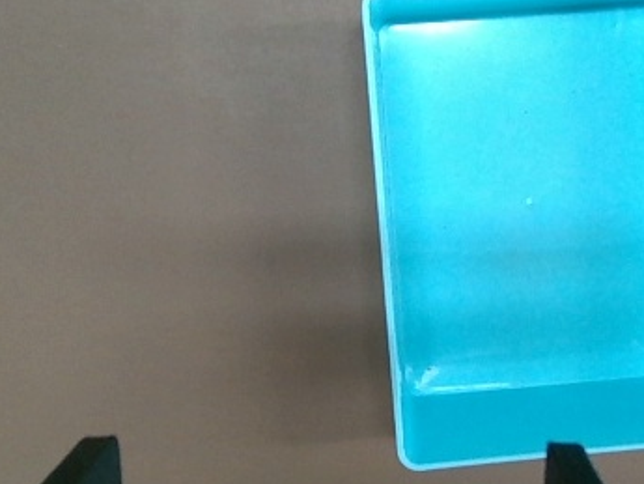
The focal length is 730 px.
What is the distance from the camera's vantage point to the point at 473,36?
0.536 m

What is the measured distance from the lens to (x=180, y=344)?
1.948ft

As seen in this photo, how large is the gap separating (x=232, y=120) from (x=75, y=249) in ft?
0.525

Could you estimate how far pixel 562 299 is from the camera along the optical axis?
56.9 cm

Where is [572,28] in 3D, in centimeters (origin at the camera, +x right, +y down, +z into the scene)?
(19.1, -16.3, 53.0)

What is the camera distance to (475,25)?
53.4 centimetres

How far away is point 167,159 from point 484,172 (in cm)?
24.6

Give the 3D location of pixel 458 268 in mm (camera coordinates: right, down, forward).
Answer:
(108, 20, 569)

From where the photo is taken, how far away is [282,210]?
0.569m

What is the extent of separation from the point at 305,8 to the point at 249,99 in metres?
0.081

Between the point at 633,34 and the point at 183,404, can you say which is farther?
the point at 183,404

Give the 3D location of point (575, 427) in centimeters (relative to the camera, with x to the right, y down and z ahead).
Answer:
(18.8, 13.7, 52.8)

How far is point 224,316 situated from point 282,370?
0.209 ft

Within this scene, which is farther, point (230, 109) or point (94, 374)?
point (94, 374)

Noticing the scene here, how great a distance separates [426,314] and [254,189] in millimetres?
168

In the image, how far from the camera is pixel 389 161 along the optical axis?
0.557 metres

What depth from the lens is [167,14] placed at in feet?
1.794

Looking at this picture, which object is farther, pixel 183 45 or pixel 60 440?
pixel 60 440

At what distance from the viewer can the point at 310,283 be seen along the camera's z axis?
57.8cm

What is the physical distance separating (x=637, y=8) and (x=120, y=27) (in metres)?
0.394

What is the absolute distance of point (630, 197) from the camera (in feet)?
1.805
